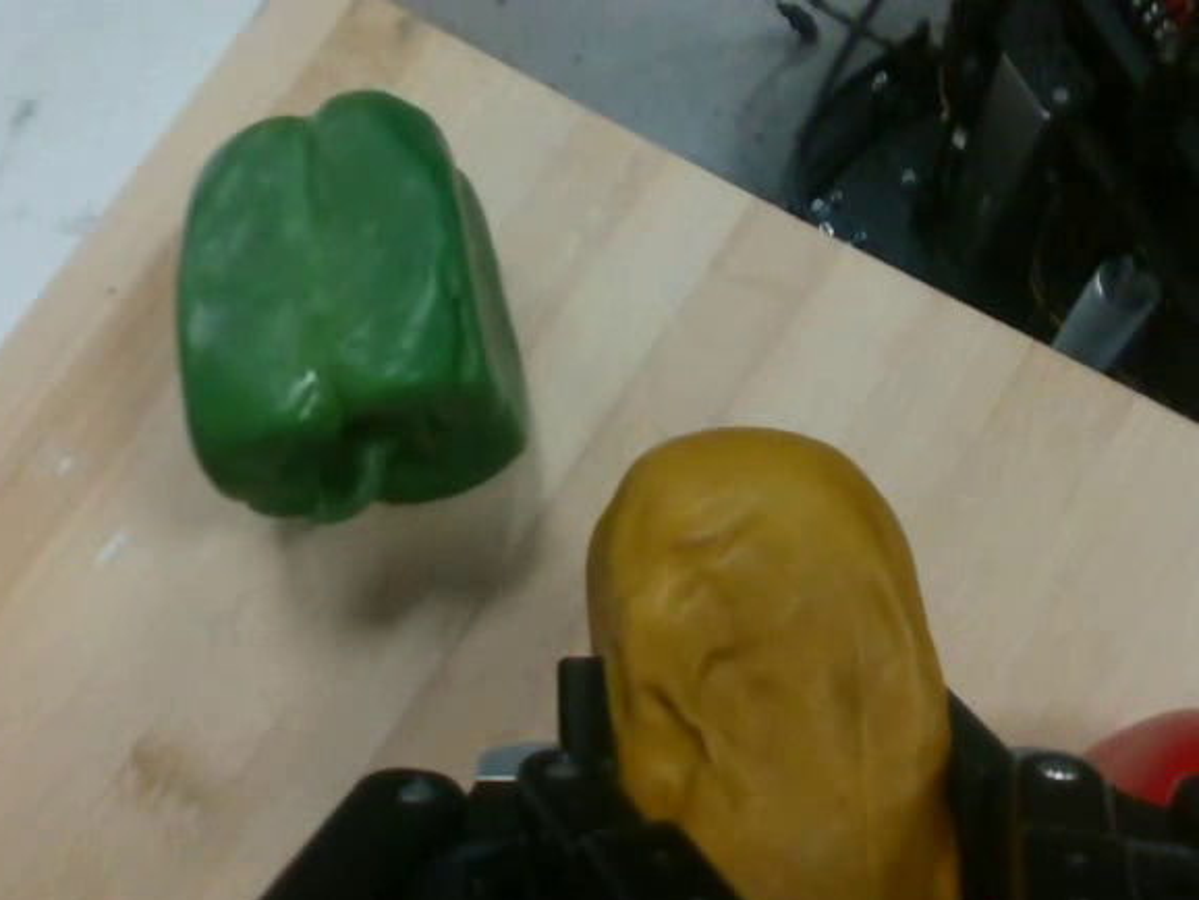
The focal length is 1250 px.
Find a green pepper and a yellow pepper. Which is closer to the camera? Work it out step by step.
Green pepper: at (353, 363), depth ≈ 23.9 cm
Yellow pepper: at (764, 641), depth ≈ 15.2 cm
Depths: 15.2 < 23.9
Answer: yellow pepper
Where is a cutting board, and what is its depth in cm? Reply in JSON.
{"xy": [135, 679], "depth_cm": 29.9}
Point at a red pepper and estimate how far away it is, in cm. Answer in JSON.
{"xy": [1146, 757], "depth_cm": 21.6}
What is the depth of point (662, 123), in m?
0.978
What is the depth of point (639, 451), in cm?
29.8
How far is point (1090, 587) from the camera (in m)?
0.277
